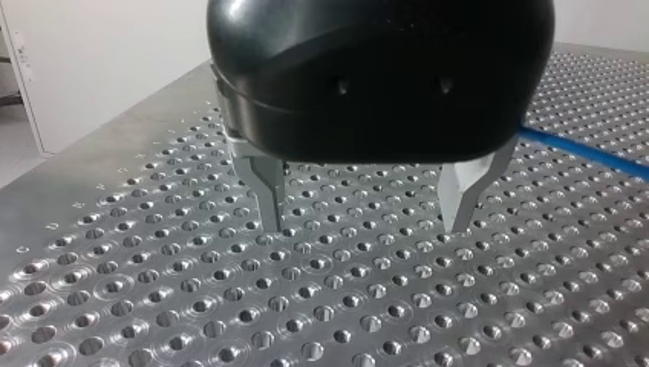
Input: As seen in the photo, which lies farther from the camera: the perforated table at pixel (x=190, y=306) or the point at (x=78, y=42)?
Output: point at (x=78, y=42)
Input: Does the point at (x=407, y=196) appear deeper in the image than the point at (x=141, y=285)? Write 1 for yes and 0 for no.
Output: 1
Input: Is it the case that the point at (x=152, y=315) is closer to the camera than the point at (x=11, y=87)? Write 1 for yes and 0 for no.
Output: 1
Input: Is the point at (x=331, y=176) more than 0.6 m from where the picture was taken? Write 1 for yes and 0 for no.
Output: 0
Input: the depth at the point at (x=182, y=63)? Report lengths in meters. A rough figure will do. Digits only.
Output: 1.32
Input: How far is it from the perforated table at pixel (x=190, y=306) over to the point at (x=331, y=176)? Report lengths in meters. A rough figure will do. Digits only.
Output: 0.13
